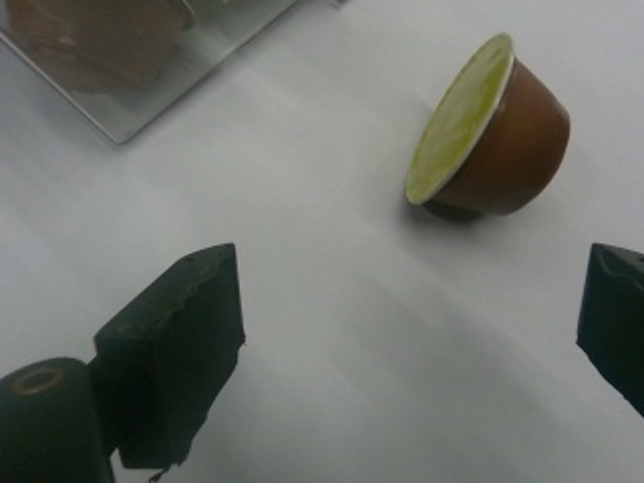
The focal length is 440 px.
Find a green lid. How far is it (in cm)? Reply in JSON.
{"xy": [465, 109], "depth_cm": 12.7}
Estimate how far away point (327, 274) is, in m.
0.140
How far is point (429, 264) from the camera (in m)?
0.143
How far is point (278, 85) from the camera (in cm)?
16.4
